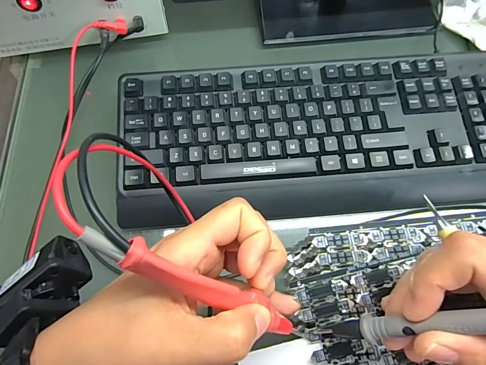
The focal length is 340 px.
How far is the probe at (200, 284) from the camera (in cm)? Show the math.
Opposite edges: (77, 238), (300, 333)
Real size ≈ 12.0 cm
Size in the image = √((300 − 77)² + (333 − 238)²) = 242 px
Distance from the camera = focal length × real size / size in the image = 340 × 12.0 / 242 = 16.9 cm
